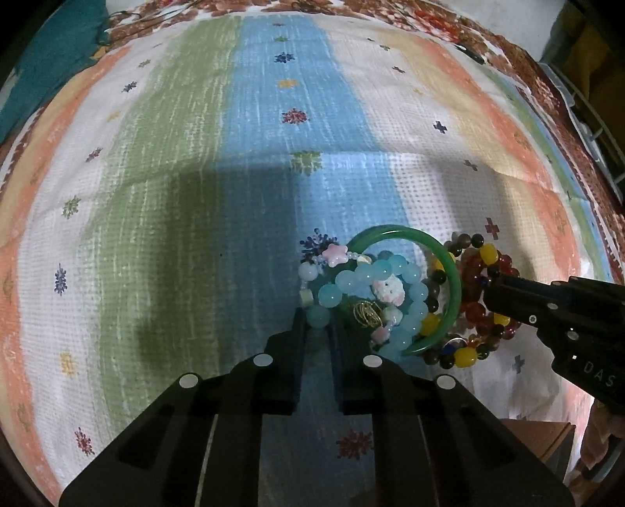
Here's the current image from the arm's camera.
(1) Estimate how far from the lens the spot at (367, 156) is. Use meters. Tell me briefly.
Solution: The distance from the camera to the spot at (367, 156) is 0.156 meters.
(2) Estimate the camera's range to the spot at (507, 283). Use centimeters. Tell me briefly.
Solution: The camera is separated from the spot at (507, 283) by 10.8 centimeters.
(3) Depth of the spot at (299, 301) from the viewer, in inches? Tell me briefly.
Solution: The camera is separated from the spot at (299, 301) by 4.9 inches.
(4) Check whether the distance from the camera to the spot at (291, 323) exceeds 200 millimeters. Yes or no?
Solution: no
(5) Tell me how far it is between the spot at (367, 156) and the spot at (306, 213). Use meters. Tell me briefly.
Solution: The 3D distance between the spot at (367, 156) and the spot at (306, 213) comes to 0.064 meters.
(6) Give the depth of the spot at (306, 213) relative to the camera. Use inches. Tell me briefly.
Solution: From where the picture was taken, the spot at (306, 213) is about 5.5 inches away.
